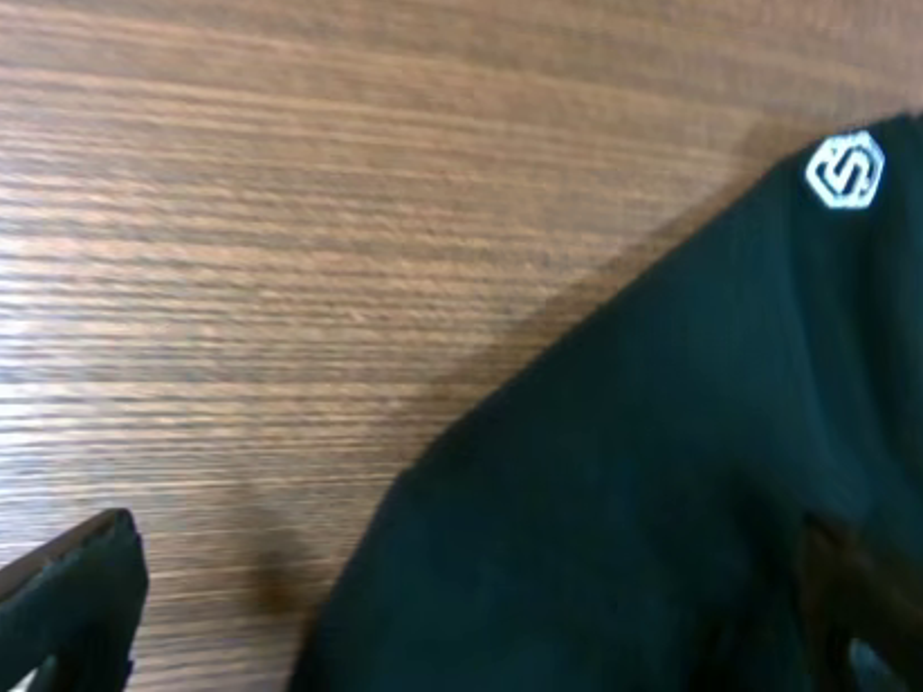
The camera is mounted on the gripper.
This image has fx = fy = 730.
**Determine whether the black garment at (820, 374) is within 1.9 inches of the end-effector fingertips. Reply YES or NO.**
NO

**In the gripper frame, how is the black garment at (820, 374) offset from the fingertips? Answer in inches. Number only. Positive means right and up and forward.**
3.4, -1.0, 3.2

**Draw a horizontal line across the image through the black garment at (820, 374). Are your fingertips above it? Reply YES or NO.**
NO

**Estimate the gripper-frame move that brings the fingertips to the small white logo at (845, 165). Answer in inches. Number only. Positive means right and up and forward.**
3.8, 0.8, 4.4

